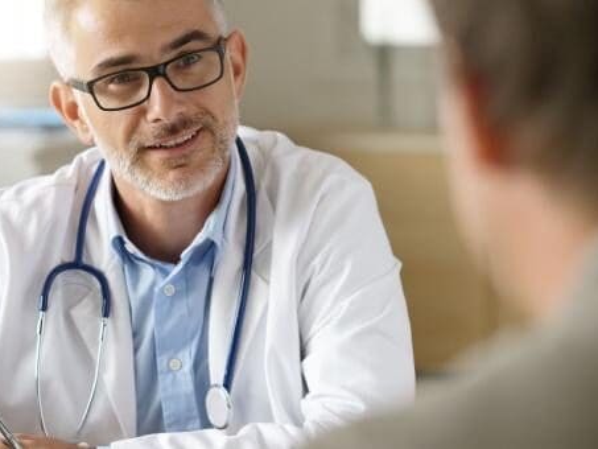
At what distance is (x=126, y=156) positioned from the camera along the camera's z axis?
2015mm

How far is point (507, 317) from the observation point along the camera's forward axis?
406 cm

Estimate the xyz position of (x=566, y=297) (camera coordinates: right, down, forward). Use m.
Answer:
(0.12, 0.03, 0.65)

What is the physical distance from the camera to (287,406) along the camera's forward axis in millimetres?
1917

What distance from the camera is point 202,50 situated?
198 centimetres

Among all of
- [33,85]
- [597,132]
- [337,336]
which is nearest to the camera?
[597,132]

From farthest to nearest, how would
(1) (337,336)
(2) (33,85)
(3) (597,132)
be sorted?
(2) (33,85) → (1) (337,336) → (3) (597,132)

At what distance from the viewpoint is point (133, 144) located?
1997 millimetres

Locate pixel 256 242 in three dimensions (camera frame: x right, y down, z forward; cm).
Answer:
(-6, 2, 200)

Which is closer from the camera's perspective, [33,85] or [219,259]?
[219,259]

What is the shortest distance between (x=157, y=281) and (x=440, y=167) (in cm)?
215

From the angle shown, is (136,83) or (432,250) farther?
(432,250)

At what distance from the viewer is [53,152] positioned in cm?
310

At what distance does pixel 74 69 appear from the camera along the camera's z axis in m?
2.05

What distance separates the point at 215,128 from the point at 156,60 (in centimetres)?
12

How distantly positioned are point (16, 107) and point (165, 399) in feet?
6.71

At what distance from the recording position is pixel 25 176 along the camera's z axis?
3.11m

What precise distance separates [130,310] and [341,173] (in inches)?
13.4

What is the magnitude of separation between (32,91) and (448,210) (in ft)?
3.81

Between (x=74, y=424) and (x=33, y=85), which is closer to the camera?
(x=74, y=424)

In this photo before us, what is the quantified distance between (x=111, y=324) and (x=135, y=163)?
217mm

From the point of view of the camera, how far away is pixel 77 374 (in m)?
2.00

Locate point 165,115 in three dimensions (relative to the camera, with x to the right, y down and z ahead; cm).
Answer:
(-17, -14, 196)
